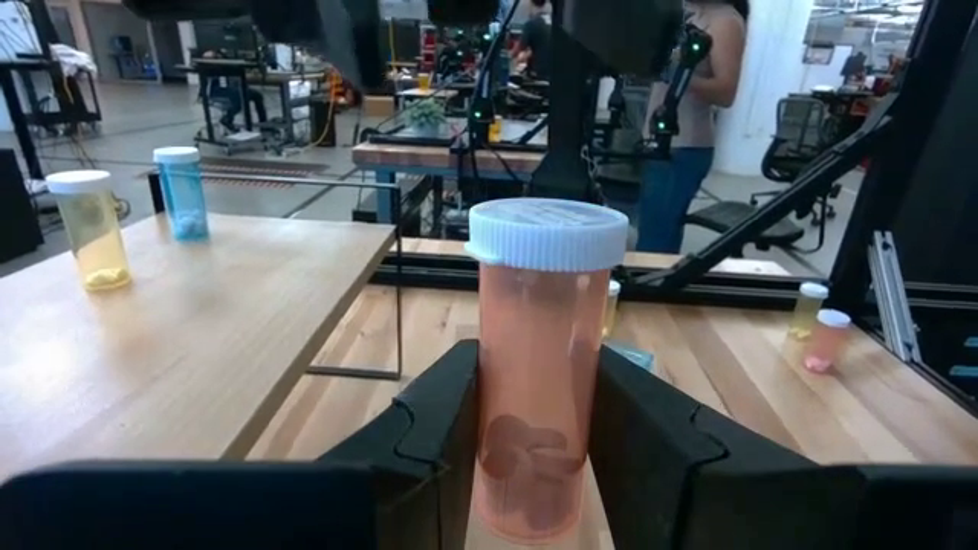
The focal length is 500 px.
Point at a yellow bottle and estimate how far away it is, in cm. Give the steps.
Position in the image: (80, 188)
Edge pixels: (76, 172), (101, 289)
Span in the image = sqrt((101 - 76)**2 + (289 - 172)**2) = 120 px
Actual span ~ 6.3 cm
Distance = focal length * actual span / span in the image = 500 * 6.3 / 120 = 26.2 cm
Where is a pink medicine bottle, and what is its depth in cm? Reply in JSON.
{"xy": [544, 242], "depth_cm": 8.0}
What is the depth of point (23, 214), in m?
2.66
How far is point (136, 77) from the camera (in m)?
4.82
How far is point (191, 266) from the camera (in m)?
0.31
